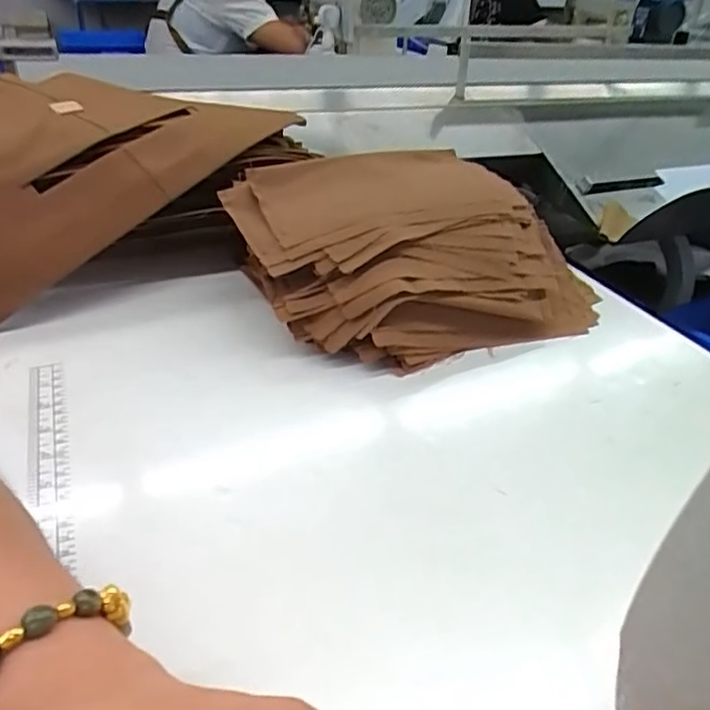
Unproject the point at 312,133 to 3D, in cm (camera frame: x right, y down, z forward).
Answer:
(-6.5, -34.0, 92.8)

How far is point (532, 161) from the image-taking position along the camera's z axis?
3.394 feet

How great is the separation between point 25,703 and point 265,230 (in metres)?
0.357

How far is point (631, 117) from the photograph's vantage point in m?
1.273

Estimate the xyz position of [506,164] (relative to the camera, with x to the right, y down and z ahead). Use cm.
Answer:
(25.9, -32.5, 103.5)

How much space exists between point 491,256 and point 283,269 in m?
0.171

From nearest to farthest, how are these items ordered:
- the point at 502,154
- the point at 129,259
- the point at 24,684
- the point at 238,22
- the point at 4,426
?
the point at 24,684, the point at 4,426, the point at 129,259, the point at 502,154, the point at 238,22

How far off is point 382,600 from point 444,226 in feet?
1.070

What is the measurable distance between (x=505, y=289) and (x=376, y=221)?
0.391 ft

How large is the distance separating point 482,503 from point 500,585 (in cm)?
7.8

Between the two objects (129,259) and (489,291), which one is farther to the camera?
(129,259)

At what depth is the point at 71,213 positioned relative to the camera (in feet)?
1.543

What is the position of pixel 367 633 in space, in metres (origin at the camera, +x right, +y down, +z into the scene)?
(0.011, 0.245, 0.532)

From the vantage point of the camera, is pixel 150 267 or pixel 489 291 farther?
pixel 150 267

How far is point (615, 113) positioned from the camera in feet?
4.052

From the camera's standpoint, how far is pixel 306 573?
532mm

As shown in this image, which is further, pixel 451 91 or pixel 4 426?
pixel 451 91

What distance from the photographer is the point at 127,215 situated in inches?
19.25

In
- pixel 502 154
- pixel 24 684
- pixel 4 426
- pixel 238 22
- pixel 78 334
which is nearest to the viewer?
pixel 24 684

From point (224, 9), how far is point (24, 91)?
142.2 centimetres

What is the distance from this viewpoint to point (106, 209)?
18.77 inches

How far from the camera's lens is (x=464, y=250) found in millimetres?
489

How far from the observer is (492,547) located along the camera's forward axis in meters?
0.513
